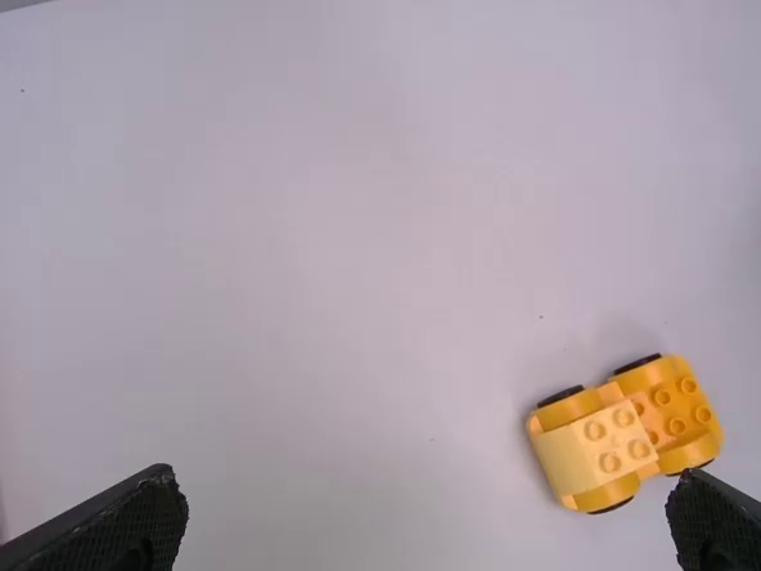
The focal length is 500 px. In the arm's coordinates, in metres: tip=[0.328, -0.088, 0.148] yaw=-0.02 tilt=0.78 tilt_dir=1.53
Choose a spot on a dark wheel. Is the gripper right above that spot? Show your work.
Dark wheel: at (656, 356)
Spot straight below the gripper: (420, 488)
Error right in the image ≈ 0.131 m
Error up in the image ≈ 0.067 m
Image right, in the arm's axes = (cos(yaw), sin(yaw)) = (cos(-0.02), sin(-0.02)) = (1.000, -0.020)
Image up, in the arm's axes = (-sin(yaw), cos(yaw)) = (0.020, 1.000)
Move = error right · image right + error up · image up = 0.131 · (1.000, -0.020) + 0.067 · (0.020, 1.000) = (0.132, 0.064) m
Goal = tip + move = (0.328, -0.088) + (0.132, 0.064) = (0.460, -0.024) m
Length of the move = √(0.132² + 0.064²) = 0.147 m
Lined up (within 0.02 m)? 0.147 ≥ 0.02, so no
